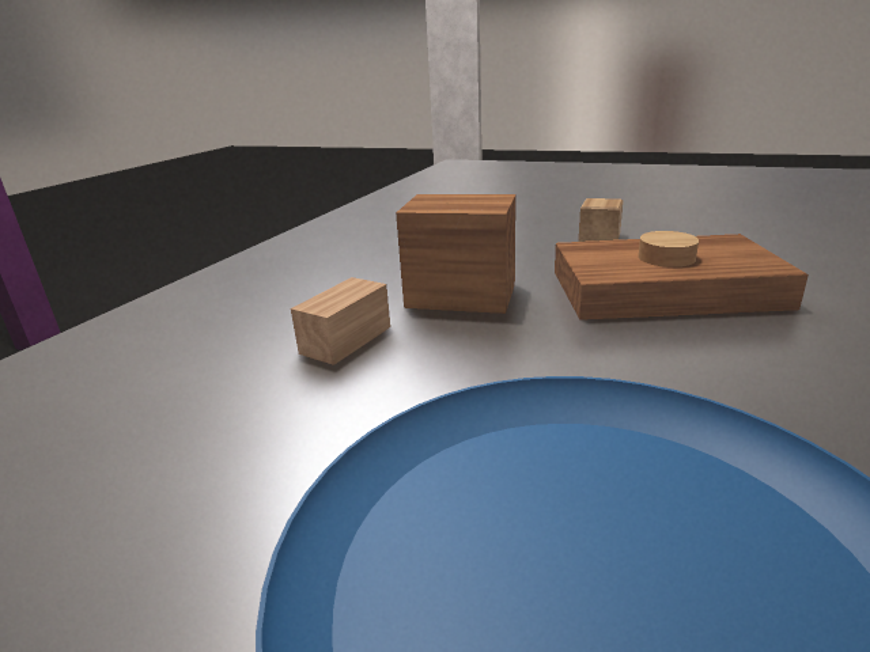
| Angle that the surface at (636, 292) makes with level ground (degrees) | 90° |
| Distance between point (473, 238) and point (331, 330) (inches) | 3.5 inches |
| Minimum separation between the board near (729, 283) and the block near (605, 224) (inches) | 1.9 inches |
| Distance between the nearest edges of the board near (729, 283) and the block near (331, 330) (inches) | 3.9 inches |
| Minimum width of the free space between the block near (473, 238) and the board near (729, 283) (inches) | 1.1 inches |
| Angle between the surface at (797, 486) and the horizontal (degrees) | 28° |
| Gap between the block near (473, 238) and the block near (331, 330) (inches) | 0.9 inches |
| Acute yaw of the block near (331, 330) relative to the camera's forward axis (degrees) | 34° |
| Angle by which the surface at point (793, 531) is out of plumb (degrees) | 90° |
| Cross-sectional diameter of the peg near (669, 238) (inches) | 1.2 inches |
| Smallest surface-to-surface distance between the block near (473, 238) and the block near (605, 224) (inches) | 3.7 inches |
